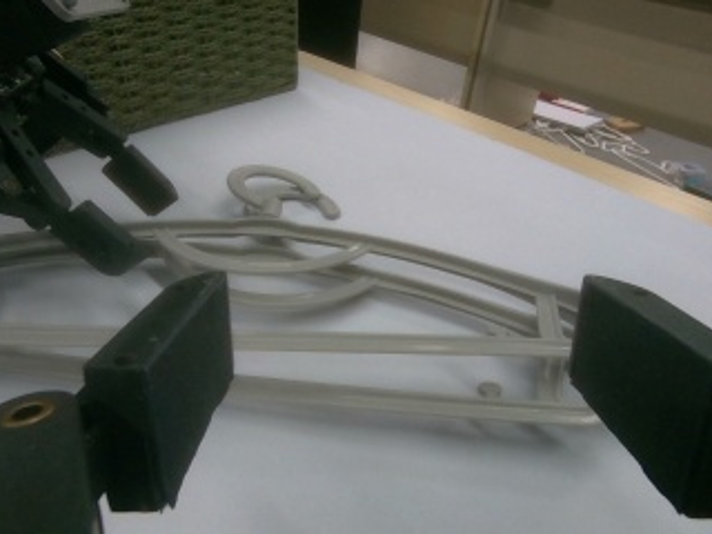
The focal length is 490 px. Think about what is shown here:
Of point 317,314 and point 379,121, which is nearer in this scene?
point 317,314

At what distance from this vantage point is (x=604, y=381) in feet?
0.302

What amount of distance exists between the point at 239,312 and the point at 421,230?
0.140 m

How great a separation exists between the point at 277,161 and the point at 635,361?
0.347 metres

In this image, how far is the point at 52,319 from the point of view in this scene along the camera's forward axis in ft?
0.805

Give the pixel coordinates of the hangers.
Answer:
(332, 343)

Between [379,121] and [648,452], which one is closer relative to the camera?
[648,452]

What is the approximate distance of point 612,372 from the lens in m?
0.089

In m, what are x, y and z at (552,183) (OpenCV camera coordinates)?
(0.166, -0.070, 0.406)

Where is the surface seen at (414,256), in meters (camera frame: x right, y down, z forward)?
(0.035, -0.006, 0.283)

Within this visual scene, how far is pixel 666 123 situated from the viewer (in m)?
1.482

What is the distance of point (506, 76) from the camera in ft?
5.706

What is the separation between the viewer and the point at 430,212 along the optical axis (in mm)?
352

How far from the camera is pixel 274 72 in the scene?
19.48 inches

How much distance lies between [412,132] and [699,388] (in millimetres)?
417

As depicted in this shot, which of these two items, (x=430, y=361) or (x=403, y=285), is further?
(x=403, y=285)

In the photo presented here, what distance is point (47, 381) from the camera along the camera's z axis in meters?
0.216

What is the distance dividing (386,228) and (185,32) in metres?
0.251
